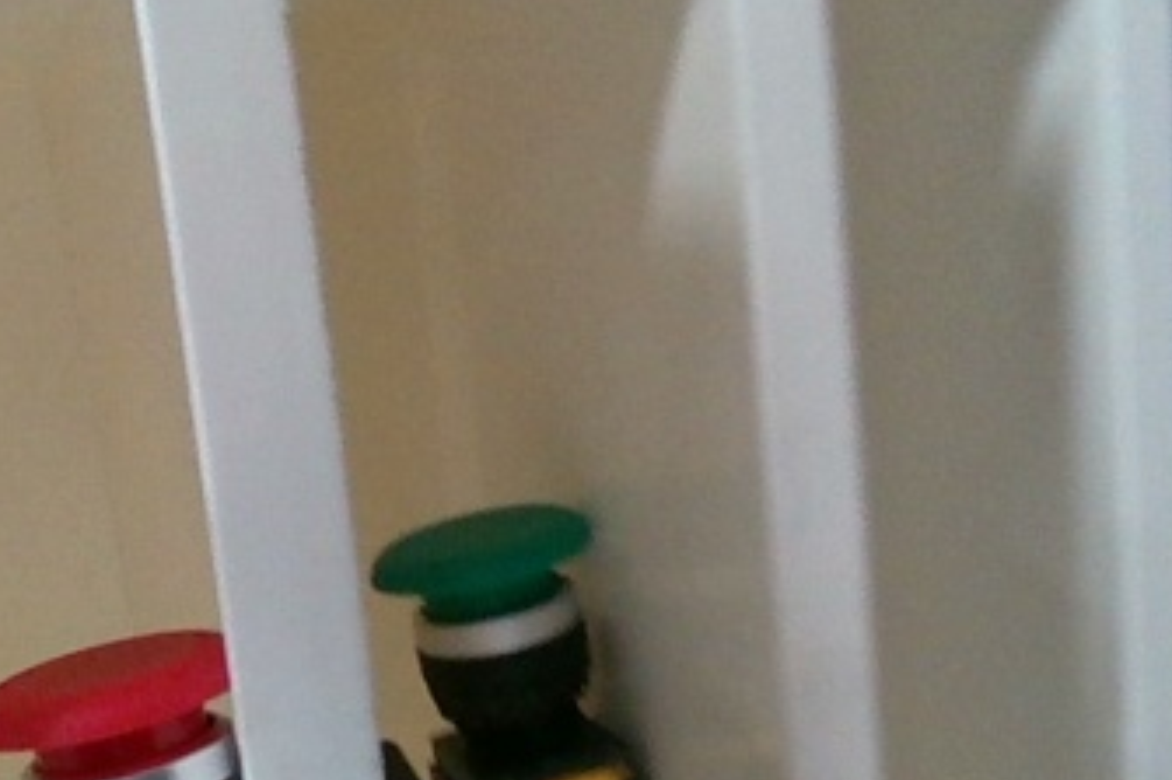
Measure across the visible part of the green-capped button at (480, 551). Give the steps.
Physical size ≈ 1.8 cm
Edges: (471, 516), (496, 615)
Apparent size = √((496 - 471)² + (615 - 516)²) = 102 px
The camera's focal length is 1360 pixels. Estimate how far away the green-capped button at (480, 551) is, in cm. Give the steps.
Depth = focal length × physical size / apparent size = 1360 × 1.8 / 102 = 24.0 cm
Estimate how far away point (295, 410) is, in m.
0.12
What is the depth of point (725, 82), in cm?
15.3
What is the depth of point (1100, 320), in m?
0.20
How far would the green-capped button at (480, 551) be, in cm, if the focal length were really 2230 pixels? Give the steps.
Depth = focal length × physical size / apparent size = 2230 × 1.8 / 102 = 39.4 cm
